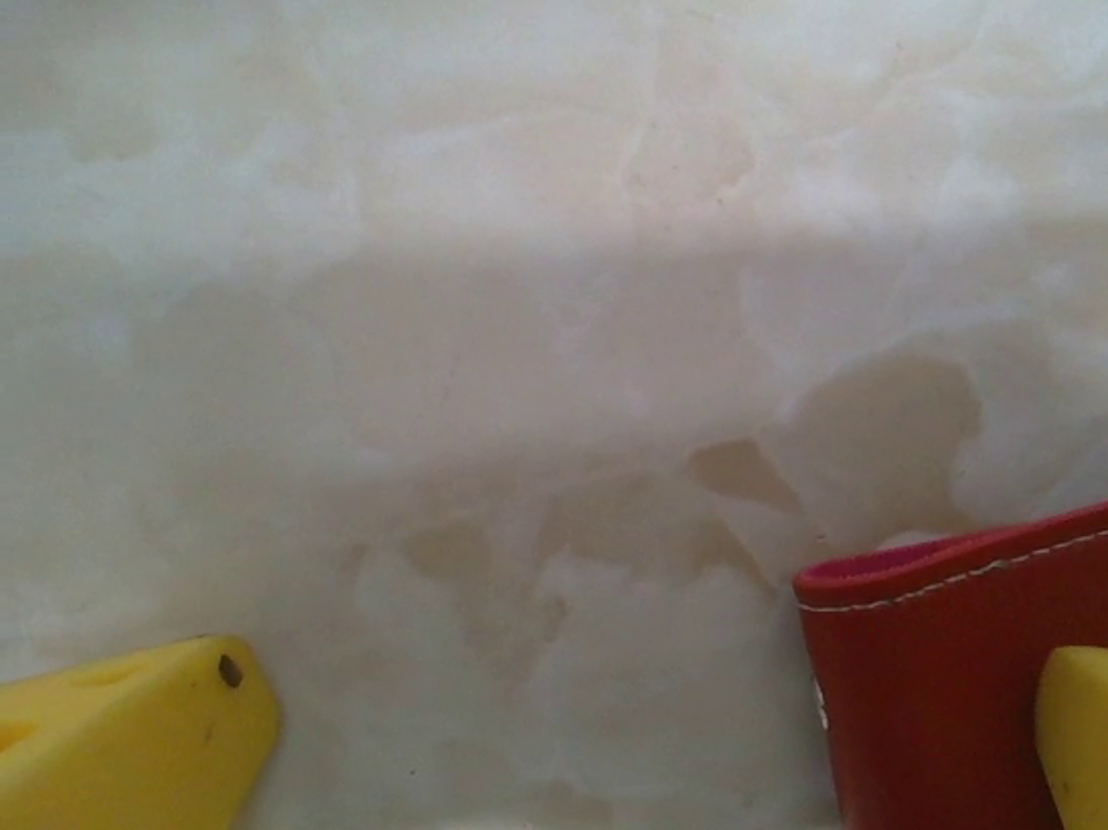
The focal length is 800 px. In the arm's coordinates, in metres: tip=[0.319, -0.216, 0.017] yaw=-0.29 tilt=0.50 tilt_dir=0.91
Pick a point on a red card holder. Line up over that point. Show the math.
Red card holder: pixel (934, 636)
Where the gripper would land: (633, 667)
Error right in the image: about 0.032 m
Error up in the image: about 0.007 m
Image right, in the arm's axes = (cos(yaw), sin(yaw)) = (cos(-0.29), sin(-0.29)) = (0.958, -0.286)
Image up, in the arm's axes = (-sin(yaw), cos(yaw)) = (0.286, 0.958)
Move = error right * image right + error up * image up = 0.032 * (0.958, -0.286) + 0.007 * (0.286, 0.958) = (0.033, -0.002) m
Target = tip + move = (0.319, -0.216) + (0.033, -0.002) = (0.352, -0.218) m
Length of the move = sqrt(0.033^2 + (-0.002)^2) = 0.033 m
Lined up before moving (within 0.02 m)? 0.033 >= 0.02, so no
